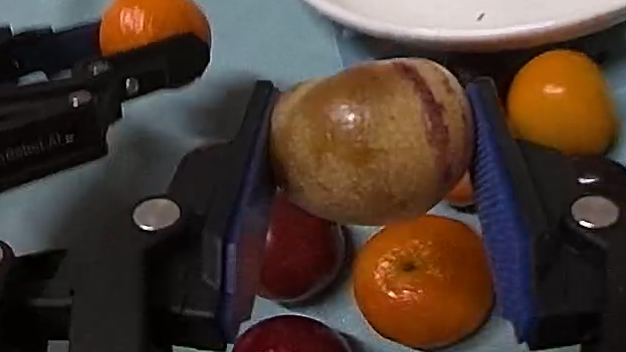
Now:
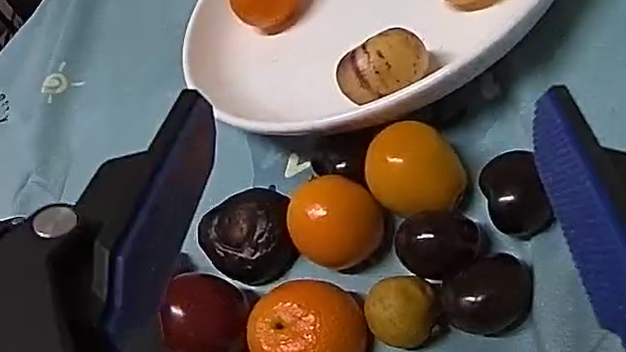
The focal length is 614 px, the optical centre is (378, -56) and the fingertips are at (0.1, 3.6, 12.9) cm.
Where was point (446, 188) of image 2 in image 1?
[602, 130]
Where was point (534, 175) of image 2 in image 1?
out of view
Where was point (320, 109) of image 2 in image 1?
[442, 20]
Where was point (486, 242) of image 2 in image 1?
out of view
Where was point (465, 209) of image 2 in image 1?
[614, 156]
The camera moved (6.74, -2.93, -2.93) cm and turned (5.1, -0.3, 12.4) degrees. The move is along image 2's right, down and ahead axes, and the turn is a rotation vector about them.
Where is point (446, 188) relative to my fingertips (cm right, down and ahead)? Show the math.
Same point in image 1: (602, 130)
Lens distortion: too large to triangulate
Depth by eye ≈ 21.8 cm
Right of the camera ≈ 2.6 cm
Down from the camera ≈ 9.2 cm
From the fingertips = (right, down, depth) - fingertips = (2.6, 9.2, 21.8) - (0.1, 3.6, 12.9) = (2.5, 5.6, 8.9) cm
Is that point where the fingertips would close? no
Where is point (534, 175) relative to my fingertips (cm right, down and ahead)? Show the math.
Same point in image 1: out of view, so can't triangulate
Depth by eye ≈ 20.1 cm
Right of the camera ≈ 5.5 cm
Down from the camera ≈ 8.2 cm
From the fingertips = (right, down, depth) - fingertips = (5.5, 8.2, 20.1) - (0.1, 3.6, 12.9) = (5.4, 4.6, 7.2) cm
Is that point where the fingertips would close? no
